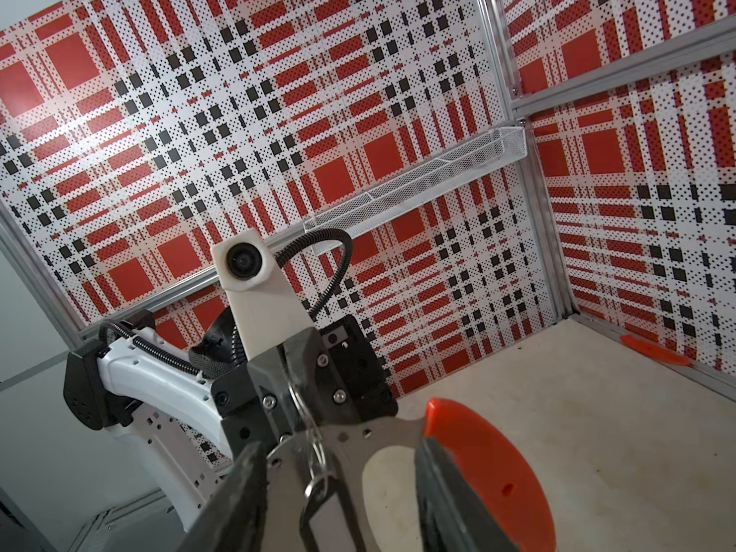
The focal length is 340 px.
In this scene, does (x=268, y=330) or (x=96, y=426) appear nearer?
(x=268, y=330)

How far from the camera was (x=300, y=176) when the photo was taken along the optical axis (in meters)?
0.695

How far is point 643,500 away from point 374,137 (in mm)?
679

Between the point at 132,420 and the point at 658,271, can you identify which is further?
the point at 658,271

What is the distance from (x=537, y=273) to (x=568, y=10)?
49.4 centimetres

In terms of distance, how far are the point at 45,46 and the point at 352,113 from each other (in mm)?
573

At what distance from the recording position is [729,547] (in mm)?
387

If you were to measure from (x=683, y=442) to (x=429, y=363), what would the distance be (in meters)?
0.456

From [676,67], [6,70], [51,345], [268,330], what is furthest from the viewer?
[51,345]

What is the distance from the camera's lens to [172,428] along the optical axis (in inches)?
16.53

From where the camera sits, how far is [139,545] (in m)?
0.677

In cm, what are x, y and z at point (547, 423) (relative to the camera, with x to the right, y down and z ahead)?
(29.8, 23.3, 59.3)

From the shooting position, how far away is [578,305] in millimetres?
848

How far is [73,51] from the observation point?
0.567 m

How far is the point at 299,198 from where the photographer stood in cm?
70.4

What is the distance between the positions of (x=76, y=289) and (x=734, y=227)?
3.677 feet

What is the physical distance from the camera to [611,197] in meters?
0.637

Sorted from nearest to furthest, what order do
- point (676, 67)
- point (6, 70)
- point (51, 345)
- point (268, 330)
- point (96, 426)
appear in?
1. point (268, 330)
2. point (96, 426)
3. point (676, 67)
4. point (6, 70)
5. point (51, 345)

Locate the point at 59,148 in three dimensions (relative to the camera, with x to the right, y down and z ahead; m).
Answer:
(-0.598, -0.231, 0.596)

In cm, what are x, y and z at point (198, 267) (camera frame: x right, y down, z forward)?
(-37.1, -1.8, 69.7)

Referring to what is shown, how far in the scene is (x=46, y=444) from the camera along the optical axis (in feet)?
2.438

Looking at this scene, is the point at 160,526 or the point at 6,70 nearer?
the point at 6,70

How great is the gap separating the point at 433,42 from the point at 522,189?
0.353m
